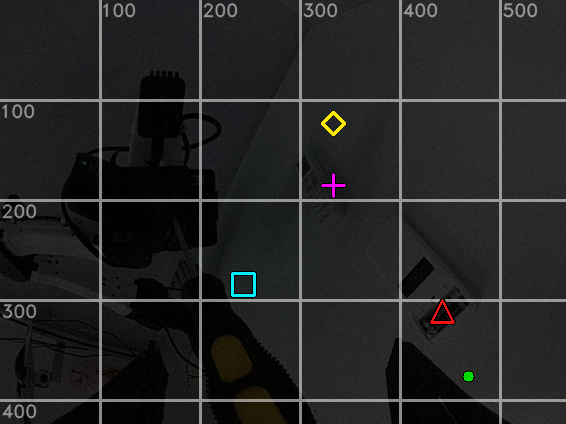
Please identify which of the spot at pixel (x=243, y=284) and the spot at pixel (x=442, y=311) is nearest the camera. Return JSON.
{"result": "spot at pixel (x=442, y=311)"}
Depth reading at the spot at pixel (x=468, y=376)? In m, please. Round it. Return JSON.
{"result_m": 0.18}
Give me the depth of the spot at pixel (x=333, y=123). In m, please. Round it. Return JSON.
{"result_m": 0.48}
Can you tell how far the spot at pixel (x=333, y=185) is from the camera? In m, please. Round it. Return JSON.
{"result_m": 0.42}
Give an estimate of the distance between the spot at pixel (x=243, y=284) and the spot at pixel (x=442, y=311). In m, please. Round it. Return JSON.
{"result_m": 0.37}
